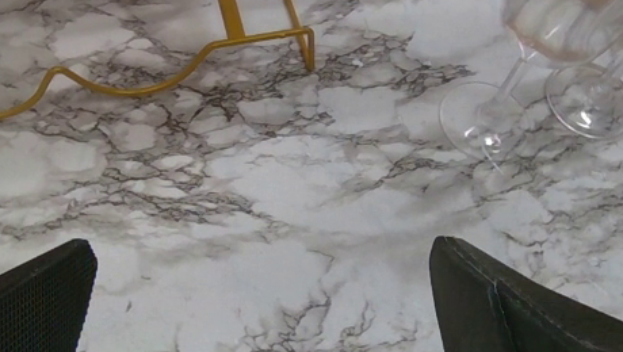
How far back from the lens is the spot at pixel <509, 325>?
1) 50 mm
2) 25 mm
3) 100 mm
3
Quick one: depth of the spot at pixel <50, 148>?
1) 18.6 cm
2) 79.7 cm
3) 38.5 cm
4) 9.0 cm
3
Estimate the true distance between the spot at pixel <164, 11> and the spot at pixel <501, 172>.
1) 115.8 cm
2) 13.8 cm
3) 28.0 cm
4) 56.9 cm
3
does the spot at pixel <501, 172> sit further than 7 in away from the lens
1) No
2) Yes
2
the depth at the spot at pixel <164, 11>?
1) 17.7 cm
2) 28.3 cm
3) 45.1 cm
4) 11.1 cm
3
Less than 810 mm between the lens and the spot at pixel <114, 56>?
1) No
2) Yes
2
